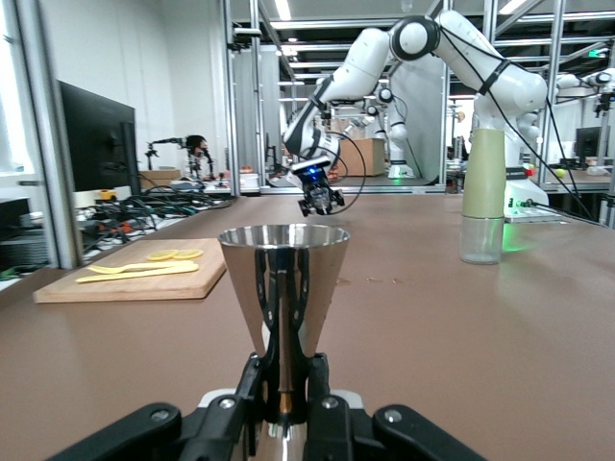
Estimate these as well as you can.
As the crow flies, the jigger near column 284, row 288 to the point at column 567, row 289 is 557 millimetres.
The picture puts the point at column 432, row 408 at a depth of 286 millimetres.
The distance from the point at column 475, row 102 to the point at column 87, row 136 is 1185 millimetres.
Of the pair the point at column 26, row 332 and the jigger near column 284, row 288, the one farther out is the point at column 26, row 332.
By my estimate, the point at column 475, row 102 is 1048 millimetres from the camera.
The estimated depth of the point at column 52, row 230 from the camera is 635 millimetres.
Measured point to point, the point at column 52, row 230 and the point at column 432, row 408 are 657 millimetres apart.
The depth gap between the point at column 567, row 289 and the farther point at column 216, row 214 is 818 millimetres.
